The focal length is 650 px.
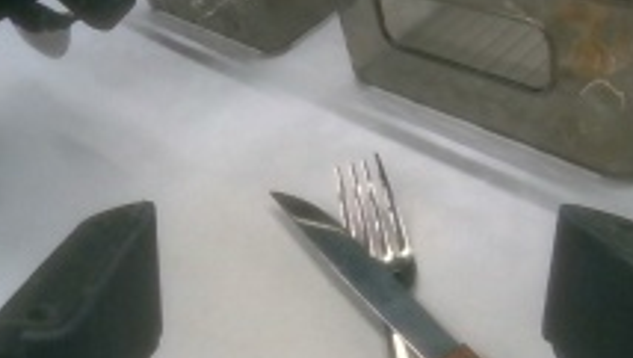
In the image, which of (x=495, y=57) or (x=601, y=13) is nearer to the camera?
(x=601, y=13)

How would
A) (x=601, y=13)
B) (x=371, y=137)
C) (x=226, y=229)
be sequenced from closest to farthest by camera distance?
(x=601, y=13), (x=226, y=229), (x=371, y=137)

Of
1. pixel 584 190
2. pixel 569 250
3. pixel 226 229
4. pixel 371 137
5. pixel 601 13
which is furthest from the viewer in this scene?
pixel 371 137

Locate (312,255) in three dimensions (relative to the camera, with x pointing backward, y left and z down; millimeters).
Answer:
(-255, 2, 31)

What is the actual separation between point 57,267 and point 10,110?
14.42 inches

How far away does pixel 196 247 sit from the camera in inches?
10.80

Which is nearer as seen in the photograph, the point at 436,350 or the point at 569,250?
the point at 569,250

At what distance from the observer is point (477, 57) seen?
0.271 m

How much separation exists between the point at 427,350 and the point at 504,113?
110 mm

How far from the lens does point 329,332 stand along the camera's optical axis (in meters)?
0.226

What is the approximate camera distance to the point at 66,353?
2.55 inches

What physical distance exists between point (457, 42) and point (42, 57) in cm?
30.5

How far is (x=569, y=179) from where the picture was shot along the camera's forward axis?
0.252 metres

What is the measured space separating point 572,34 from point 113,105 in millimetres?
260

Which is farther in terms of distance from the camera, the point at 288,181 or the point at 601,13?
the point at 288,181

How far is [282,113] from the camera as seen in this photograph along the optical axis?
0.329 meters

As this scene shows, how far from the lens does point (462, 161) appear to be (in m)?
0.273

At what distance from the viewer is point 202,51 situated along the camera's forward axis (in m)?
0.395

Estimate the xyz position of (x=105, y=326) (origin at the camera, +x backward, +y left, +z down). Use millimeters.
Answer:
(-75, 25, 18)

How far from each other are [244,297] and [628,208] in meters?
0.145

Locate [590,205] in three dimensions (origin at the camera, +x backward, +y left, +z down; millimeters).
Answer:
(-240, -101, 10)

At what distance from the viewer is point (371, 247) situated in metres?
0.250

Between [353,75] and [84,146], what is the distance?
0.152m
